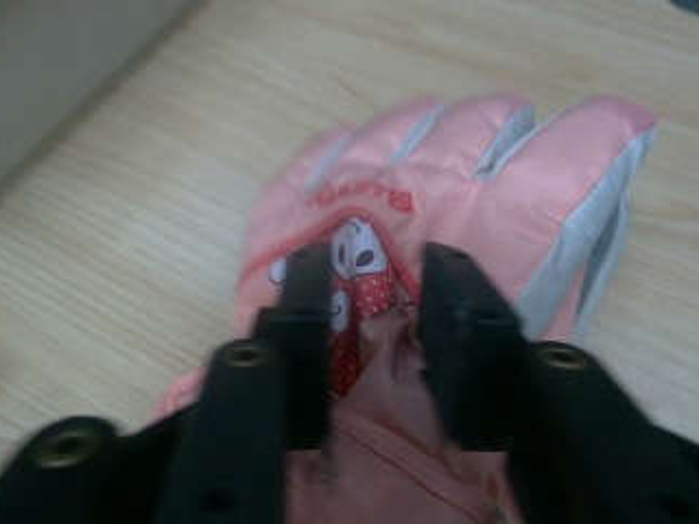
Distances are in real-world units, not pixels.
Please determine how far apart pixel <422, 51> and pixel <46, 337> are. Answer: approximately 0.238m
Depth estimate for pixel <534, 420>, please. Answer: approximately 0.066m
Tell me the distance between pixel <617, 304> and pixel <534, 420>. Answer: approximately 0.155m
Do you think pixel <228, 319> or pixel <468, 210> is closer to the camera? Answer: pixel <468, 210>
